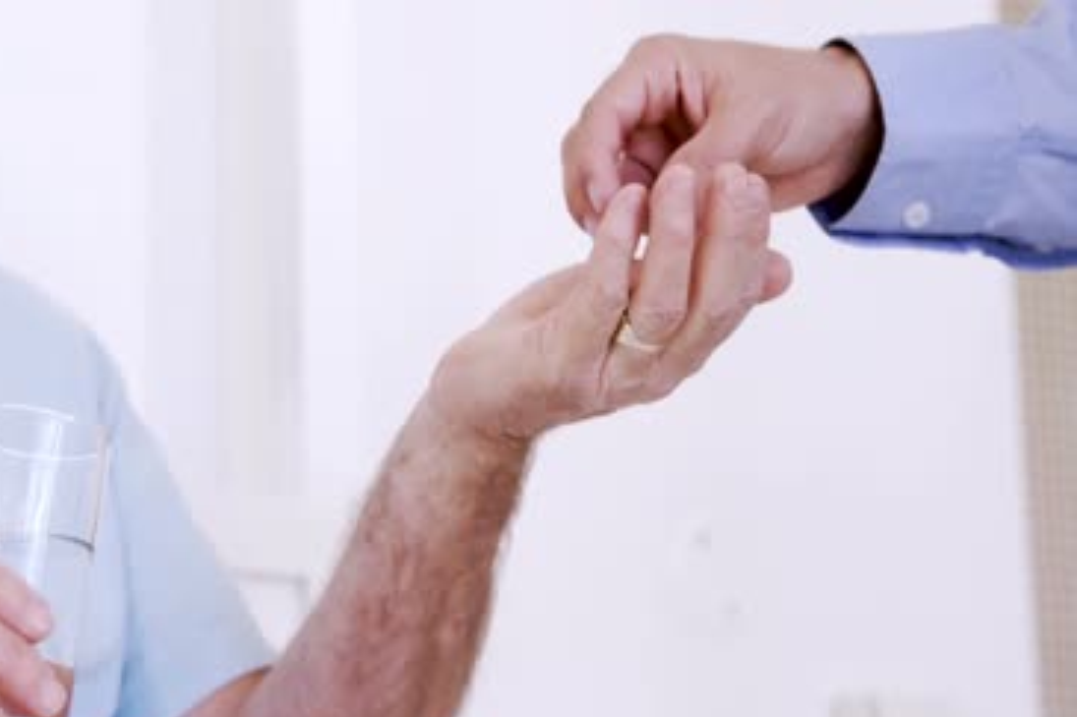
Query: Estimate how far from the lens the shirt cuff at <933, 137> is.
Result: 114.1 centimetres.
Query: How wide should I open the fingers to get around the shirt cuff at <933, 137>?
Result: 9.8 centimetres or so.
